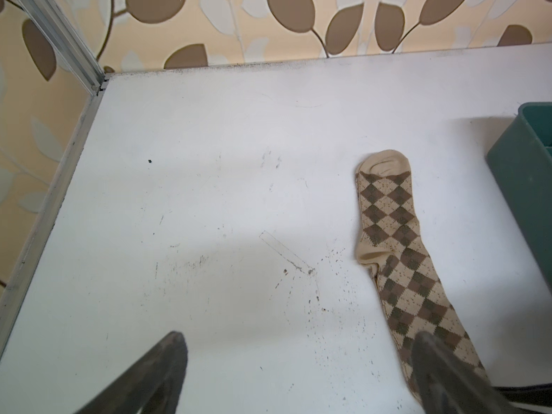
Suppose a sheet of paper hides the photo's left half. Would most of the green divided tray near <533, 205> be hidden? no
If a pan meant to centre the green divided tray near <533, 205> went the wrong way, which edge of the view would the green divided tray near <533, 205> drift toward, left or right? right
